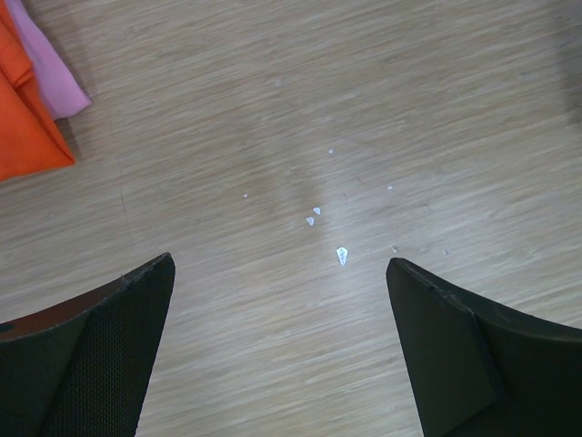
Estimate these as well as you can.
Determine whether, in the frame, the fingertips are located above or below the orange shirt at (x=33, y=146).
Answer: below
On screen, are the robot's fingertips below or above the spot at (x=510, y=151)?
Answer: below
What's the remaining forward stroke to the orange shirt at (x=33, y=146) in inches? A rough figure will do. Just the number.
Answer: 5
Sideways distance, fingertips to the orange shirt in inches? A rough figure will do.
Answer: 7 left
